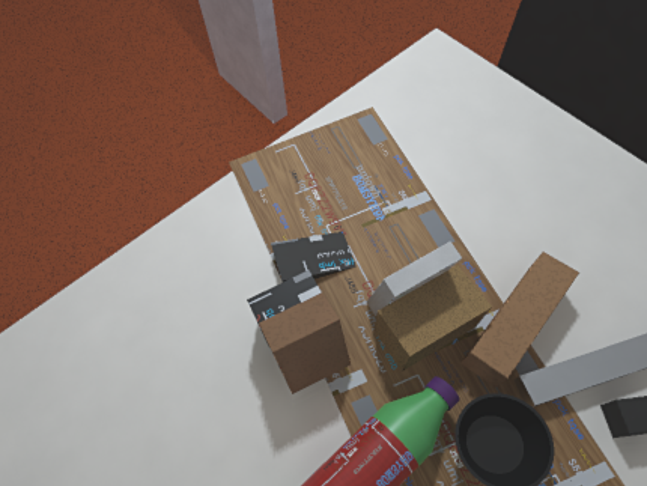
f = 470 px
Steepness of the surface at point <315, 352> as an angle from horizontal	71°
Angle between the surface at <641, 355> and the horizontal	0°
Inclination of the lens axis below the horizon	61°
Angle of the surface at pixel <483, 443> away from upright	90°
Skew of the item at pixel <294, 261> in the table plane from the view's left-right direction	18°
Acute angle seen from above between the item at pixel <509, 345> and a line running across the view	51°
